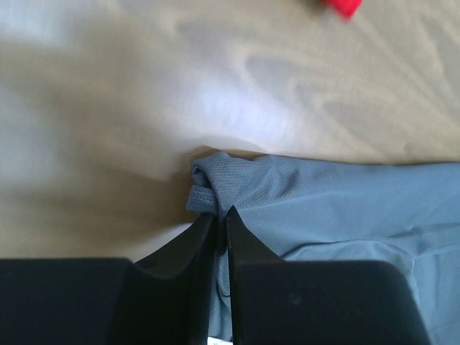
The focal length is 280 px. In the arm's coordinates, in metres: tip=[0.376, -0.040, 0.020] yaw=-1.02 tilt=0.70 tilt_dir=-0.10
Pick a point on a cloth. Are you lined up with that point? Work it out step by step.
Cloth: at (230, 184)
Where the gripper would land, going straight down: (219, 211)
Offset right in the picture ≈ 0.004 m
Offset up in the picture ≈ 0.015 m
Picture right, in the arm's axes = (cos(yaw), sin(yaw)) = (cos(-1.02), sin(-1.02)) = (0.523, -0.852)
Picture up, in the arm's axes = (-sin(yaw), cos(yaw)) = (0.852, 0.523)
Move = offset right × picture right + offset up × picture up = 0.004 × (0.523, -0.852) + 0.015 × (0.852, 0.523) = (0.015, 0.004) m
Goal = tip + move = (0.376, -0.040) + (0.015, 0.004) = (0.391, -0.036) m
Distance to move = √(0.015² + 0.004²) = 0.016 m
Lined up (within 0.02 m)? 0.016 < 0.02, so yes
